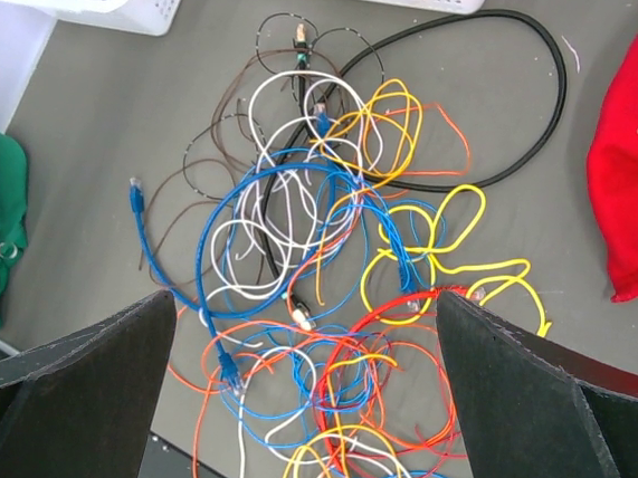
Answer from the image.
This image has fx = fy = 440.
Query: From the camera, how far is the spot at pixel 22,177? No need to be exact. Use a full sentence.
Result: The distance from the camera to the spot at pixel 22,177 is 563 millimetres.
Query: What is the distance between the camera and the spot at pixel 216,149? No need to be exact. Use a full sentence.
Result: The spot at pixel 216,149 sits 503 millimetres from the camera.
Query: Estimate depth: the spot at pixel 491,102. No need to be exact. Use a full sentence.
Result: Relative to the camera, the spot at pixel 491,102 sits at a depth of 425 millimetres.
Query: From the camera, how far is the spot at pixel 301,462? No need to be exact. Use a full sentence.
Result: Along the camera's viewing axis, the spot at pixel 301,462 is 404 millimetres out.
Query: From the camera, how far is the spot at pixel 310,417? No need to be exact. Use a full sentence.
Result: The estimated depth of the spot at pixel 310,417 from the camera is 412 millimetres.
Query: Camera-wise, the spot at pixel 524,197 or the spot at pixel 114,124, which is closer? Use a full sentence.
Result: Comparing the spot at pixel 524,197 with the spot at pixel 114,124, the nearer to the camera is the spot at pixel 524,197.
